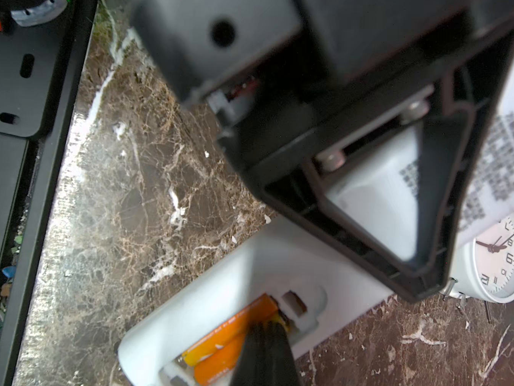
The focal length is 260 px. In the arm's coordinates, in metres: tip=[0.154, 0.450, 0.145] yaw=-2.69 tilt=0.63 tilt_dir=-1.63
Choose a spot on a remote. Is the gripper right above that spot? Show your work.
Remote: at (208, 303)
Where the gripper would land: (207, 267)
Offset right in the picture ≈ -0.018 m
Offset up in the picture ≈ 0.013 m, after correcting for the viewing angle (in raw pixels, the point is below the landing spot)
Picture right, in the arm's axes = (cos(yaw), sin(yaw)) = (cos(-2.69), sin(-2.69)) = (-0.900, -0.436)
Picture up, in the arm's axes = (-sin(yaw), cos(yaw)) = (0.436, -0.900)
Move = offset right × picture right + offset up × picture up = -0.018 × (-0.900, -0.436) + 0.013 × (0.436, -0.900) = (0.022, -0.004) m
New position = tip + move = (0.154, 0.450) + (0.022, -0.004) = (0.176, 0.446) m
Length of the move = √(0.022² + (-0.004)²) = 0.022 m
Lined up (within 0.02 m)? 0.022 ≥ 0.02, so no
